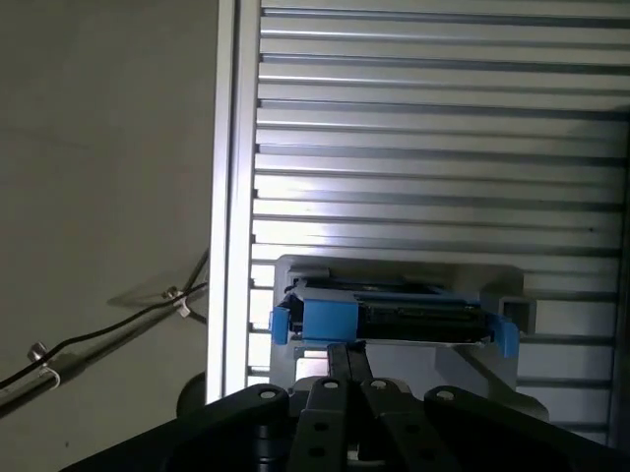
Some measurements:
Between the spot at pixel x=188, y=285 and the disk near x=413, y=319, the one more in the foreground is the disk near x=413, y=319.
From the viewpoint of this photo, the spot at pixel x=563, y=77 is 0.335 meters away.
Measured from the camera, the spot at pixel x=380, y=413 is 0.093 meters away.
